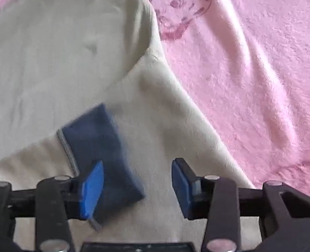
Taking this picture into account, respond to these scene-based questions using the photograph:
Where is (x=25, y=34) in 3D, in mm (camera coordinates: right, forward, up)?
(-186, 362, 129)

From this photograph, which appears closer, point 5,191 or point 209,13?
point 5,191

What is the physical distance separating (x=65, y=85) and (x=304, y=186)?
23.1 centimetres

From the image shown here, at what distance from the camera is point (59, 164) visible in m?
0.23

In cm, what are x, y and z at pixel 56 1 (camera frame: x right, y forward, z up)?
(-14.1, 36.2, 17.7)

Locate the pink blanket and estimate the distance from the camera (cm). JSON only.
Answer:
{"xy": [286, 33], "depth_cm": 19.7}

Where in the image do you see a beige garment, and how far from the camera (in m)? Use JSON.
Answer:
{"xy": [42, 48], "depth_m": 0.322}

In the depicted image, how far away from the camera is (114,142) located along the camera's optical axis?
20.7 cm

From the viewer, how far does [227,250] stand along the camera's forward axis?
0.191ft

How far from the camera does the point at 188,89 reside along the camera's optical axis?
0.706 ft

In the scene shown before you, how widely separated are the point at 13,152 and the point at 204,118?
0.20 metres

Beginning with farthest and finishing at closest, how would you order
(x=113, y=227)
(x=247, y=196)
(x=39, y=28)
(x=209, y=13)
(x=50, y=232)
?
(x=39, y=28) → (x=209, y=13) → (x=113, y=227) → (x=247, y=196) → (x=50, y=232)

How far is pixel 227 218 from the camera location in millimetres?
72

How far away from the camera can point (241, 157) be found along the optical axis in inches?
7.04

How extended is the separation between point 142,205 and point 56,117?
0.13 metres

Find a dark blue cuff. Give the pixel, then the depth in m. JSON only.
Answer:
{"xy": [101, 140], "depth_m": 0.211}

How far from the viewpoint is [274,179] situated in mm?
164

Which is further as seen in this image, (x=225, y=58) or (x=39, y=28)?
(x=39, y=28)

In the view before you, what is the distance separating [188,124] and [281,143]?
6.4 centimetres

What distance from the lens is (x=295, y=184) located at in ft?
0.52
